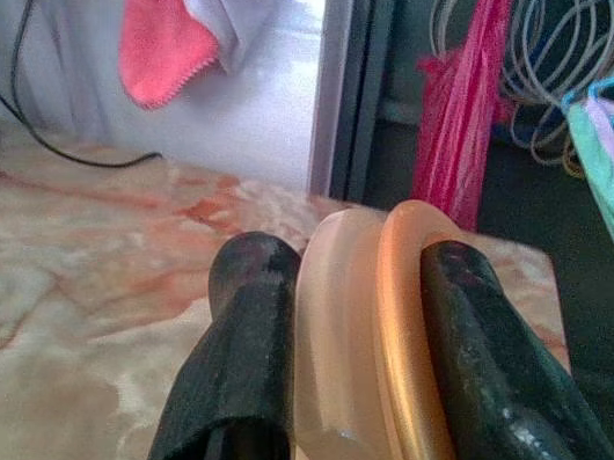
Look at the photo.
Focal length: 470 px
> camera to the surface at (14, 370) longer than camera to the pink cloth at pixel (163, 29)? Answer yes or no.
No
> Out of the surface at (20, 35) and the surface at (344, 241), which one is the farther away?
The surface at (20, 35) is farther.
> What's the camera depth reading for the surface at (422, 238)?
Roughly 99 mm from the viewpoint.
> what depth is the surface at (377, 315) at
Looks like 78 mm.
